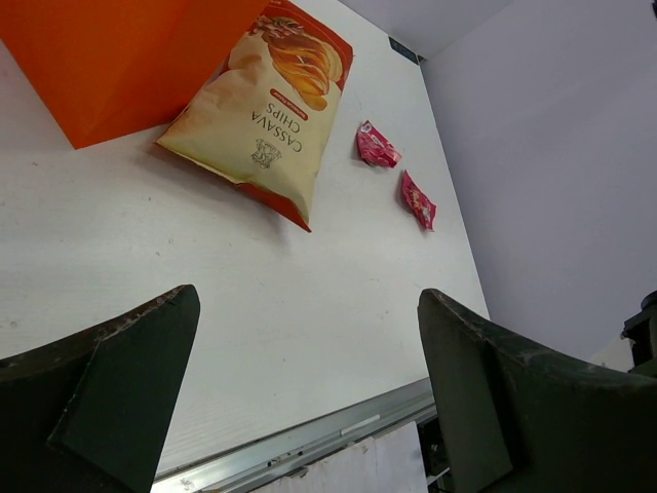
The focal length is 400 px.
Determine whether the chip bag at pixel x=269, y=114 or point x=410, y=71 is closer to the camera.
the chip bag at pixel x=269, y=114
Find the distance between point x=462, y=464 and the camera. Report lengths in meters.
0.103 m
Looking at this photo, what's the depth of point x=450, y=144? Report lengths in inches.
37.1 in
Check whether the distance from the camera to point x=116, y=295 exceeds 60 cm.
no
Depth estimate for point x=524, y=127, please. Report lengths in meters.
0.829 m
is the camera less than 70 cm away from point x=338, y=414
yes
